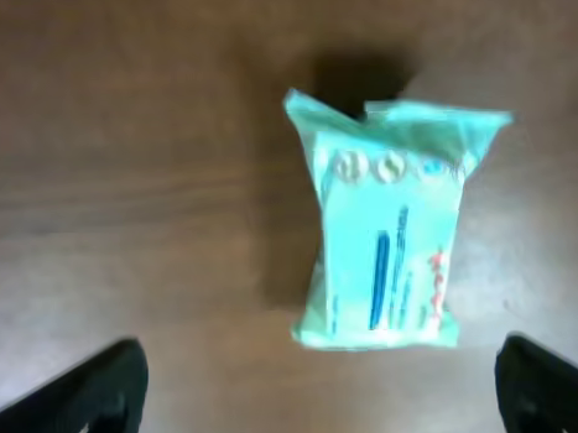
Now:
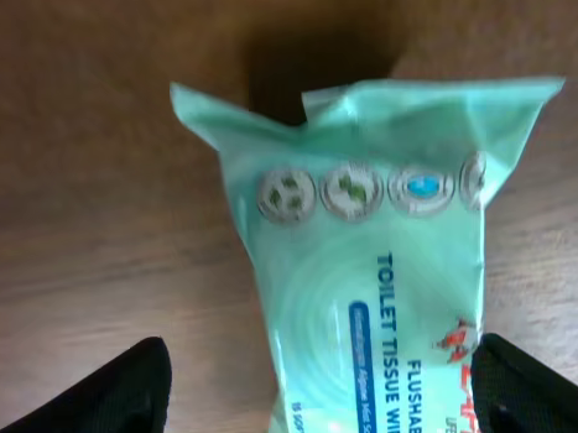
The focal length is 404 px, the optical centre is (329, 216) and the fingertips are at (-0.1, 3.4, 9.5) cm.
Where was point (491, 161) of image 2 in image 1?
[470, 157]
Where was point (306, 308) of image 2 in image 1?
[351, 235]
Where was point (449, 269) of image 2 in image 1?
[438, 219]
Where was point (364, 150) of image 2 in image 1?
[397, 142]
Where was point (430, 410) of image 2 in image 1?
[413, 299]
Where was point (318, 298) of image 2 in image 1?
[360, 229]
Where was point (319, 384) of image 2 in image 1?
[353, 282]
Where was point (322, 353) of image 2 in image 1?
[357, 263]
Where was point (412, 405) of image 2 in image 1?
[403, 296]
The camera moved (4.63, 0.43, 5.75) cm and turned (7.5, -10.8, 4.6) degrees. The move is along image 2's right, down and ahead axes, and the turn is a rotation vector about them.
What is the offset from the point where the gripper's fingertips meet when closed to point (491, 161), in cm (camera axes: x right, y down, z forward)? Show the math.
Match in image 1: (470, 157)
Lens distortion: small
Without the rotation = (470, 157) rotated by (-7.5, 10.8, -4.6) degrees = (556, 192)
Disparity in x = 556 - 491 = 65 px
Pixels from centre = 556 - 329 = 227 px
Depth = (focal length · move right - pixels from centre · move ahead) / disparity = (404 · 4.63 - 227 · 5.75) / 65 = (1870.52 - 1305.25) / 65 = 565.27 / 65 = 8.7 cm
Right of the camera = (x - centre x) · depth / focal length = (491 - 329) · 8.7 / 404 = 3.5 cm
Down from the camera = (y - centre y) · depth / focal length = (161 - 216) · 8.7 / 404 = -1.2 cm
Offset = (right, down, depth) - fingertips = (3.5, -1.2, 8.7) - (-0.1, 3.4, 9.5) = (3.6, -4.6, -0.8) cm
Would closing now pinch that exact spot? no
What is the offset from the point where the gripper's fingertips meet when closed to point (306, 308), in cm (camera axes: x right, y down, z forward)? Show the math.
Match in image 1: (351, 235)
Lens distortion: small
Without the rotation = (351, 235) rotated by (-7.5, 10.8, -4.6) degrees = (434, 285)
Disparity in x = 434 - 306 = 128 px
Pixels from centre = 434 - 329 = 105 px
Depth = (focal length · move right - pixels from centre · move ahead) / disparity = (404 · 4.63 - 105 · 5.75) / 128 = (1870.52 - 603.75) / 128 = 1266.77 / 128 = 9.9 cm
Right of the camera = (x - centre x) · depth / focal length = (306 - 329) · 9.9 / 404 = -0.6 cm
Down from the camera = (y - centre y) · depth / focal length = (308 - 216) · 9.9 / 404 = 2.3 cm
Offset = (right, down, depth) - fingertips = (-0.6, 2.3, 9.9) - (-0.1, 3.4, 9.5) = (-0.5, -1.1, 0.4) cm
Would closing now pinch that exact spot? maybe
